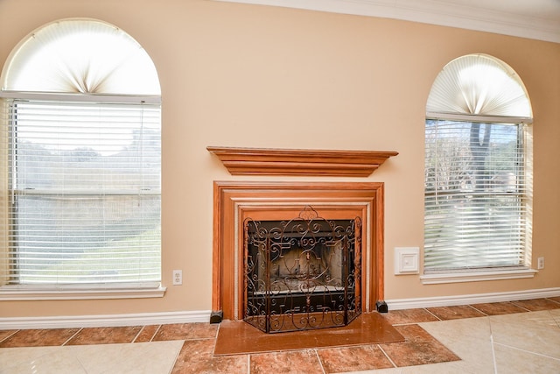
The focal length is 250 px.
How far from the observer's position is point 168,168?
199 centimetres

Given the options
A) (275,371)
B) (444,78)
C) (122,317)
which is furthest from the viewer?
(444,78)

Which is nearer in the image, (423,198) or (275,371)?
(275,371)

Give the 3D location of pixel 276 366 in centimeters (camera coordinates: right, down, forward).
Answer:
(-2, 107, 152)

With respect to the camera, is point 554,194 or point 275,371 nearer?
point 275,371

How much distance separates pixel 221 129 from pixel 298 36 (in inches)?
39.0

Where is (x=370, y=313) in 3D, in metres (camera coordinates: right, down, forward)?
(0.76, 1.06, 2.14)

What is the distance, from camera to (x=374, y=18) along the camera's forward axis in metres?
2.16

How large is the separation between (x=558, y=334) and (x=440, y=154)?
157 cm

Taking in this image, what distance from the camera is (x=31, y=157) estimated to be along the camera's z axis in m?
1.94

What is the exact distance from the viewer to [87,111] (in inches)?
77.5

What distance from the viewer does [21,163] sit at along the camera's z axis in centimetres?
194

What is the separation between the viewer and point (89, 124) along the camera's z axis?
6.46 feet

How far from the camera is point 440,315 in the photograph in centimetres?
214

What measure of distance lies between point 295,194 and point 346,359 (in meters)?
1.16

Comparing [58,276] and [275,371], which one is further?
[58,276]

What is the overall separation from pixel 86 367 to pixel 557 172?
4205 mm

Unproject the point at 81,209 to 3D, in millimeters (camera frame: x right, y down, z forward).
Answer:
(-1541, 177, 1981)

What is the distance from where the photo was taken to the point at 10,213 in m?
1.93

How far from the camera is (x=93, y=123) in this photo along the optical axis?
77.6 inches

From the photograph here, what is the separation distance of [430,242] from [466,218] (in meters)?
0.44

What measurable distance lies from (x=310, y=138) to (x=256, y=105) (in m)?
0.51

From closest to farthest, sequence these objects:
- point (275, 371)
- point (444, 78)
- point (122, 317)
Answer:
point (275, 371)
point (122, 317)
point (444, 78)
